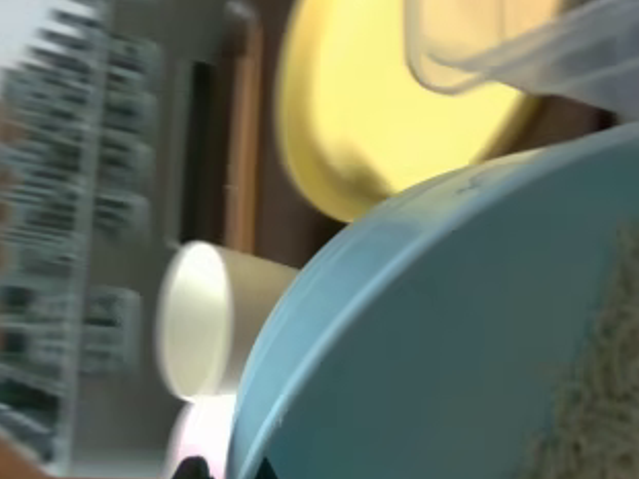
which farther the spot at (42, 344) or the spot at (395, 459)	The spot at (42, 344)
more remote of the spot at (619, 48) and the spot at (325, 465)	The spot at (619, 48)
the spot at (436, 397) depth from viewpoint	14.2 centimeters
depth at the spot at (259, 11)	47.9 centimeters
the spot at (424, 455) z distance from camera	14.3 centimeters
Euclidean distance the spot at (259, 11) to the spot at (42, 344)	53.3 centimeters
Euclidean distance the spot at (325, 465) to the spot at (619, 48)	11.3 centimeters
